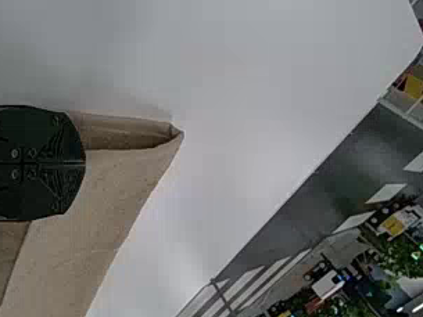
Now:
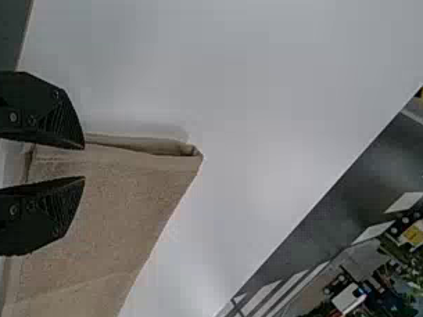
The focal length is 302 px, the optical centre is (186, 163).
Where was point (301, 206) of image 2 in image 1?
[277, 194]
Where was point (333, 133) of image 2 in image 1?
[308, 122]
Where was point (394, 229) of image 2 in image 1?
[374, 219]
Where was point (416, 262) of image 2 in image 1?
[393, 251]
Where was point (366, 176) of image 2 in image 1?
[350, 166]
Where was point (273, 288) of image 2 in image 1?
[256, 274]
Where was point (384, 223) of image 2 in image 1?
[365, 213]
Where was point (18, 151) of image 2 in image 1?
out of view
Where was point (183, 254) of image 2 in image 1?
[157, 238]
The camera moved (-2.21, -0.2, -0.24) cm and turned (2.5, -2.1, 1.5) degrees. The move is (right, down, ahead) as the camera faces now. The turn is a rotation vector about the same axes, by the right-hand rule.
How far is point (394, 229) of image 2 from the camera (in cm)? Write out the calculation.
In image 1: (374, 219)
Lens distortion: small
Without the rotation = (374, 219) rotated by (-2.5, 2.1, -1.5) degrees = (393, 229)
Disparity in x = 393 - 394 = -1 px, too small to triangulate
Depth ≈ 752.6 cm
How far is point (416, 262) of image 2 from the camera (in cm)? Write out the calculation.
In image 1: (393, 251)
Lens distortion: small
Without the rotation = (393, 251) rotated by (-2.5, 2.1, -1.5) degrees = (415, 262)
Disparity in x = 415 - 416 = -1 px, too small to triangulate
Depth ≈ 721.0 cm
